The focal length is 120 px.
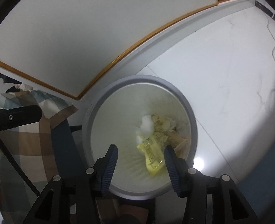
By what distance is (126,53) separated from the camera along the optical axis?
0.351 meters

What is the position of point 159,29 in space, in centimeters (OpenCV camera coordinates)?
(7.1, -28.1, 32.5)

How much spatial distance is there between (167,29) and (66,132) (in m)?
0.494

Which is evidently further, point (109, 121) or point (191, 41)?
point (191, 41)

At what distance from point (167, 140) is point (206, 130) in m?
0.146

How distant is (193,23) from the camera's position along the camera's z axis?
0.359 meters

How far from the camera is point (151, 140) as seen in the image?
309mm

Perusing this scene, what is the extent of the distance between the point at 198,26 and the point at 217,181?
0.595 metres

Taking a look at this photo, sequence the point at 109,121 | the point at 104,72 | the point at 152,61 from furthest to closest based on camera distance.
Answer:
the point at 152,61
the point at 104,72
the point at 109,121

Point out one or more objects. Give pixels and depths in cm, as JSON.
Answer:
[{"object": "bin", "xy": [98, 106], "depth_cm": 21.5}, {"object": "yellow wrapper", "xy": [152, 156], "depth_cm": 24.9}]

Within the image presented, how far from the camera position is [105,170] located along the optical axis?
79 mm

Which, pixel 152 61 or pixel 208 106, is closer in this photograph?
pixel 208 106

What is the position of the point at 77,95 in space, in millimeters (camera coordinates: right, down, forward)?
(-214, -60, 385)

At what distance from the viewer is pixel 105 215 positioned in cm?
22.3

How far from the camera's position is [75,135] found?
45.0cm

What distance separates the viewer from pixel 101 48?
0.296 meters

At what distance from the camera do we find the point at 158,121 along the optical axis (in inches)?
13.71

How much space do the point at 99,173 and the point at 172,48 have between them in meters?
0.506
